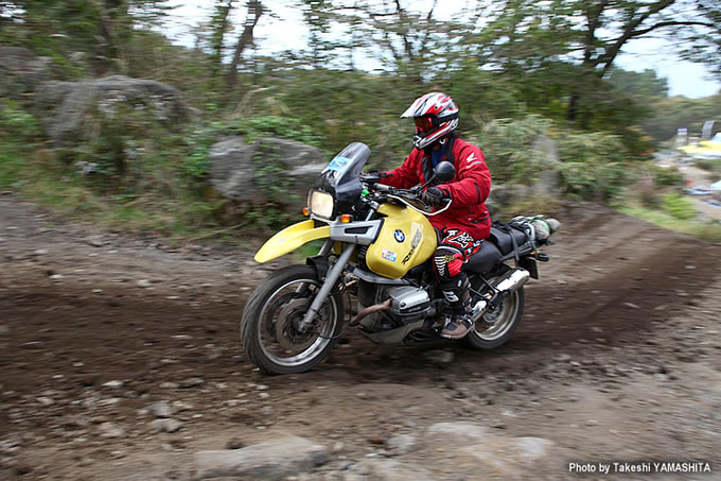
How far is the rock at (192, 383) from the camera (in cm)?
393.6
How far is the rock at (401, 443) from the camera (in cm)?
335.9
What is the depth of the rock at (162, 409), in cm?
354.3
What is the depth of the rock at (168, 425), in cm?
338.5
